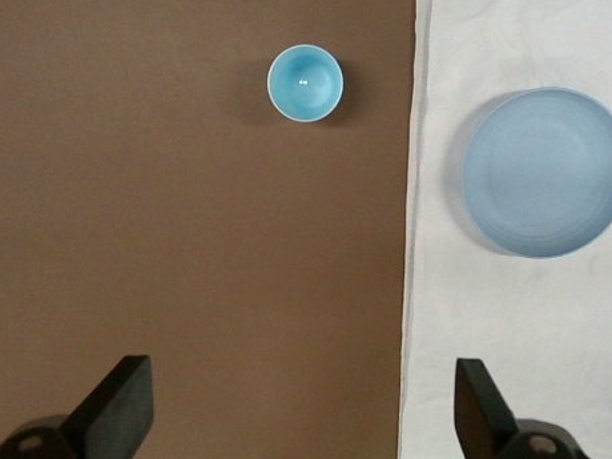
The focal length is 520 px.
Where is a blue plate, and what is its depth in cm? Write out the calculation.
Pixel: (546, 168)
Endpoints: (546, 88), (546, 256)
Size in the image = 256 - 88 = 168 px
True size ~ 19.8 cm
Depth = focal length * true size / size in the image = 520 * 19.8 / 168 = 61.3 cm
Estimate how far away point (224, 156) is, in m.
0.614
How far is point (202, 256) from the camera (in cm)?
63.2
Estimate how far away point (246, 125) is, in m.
0.608
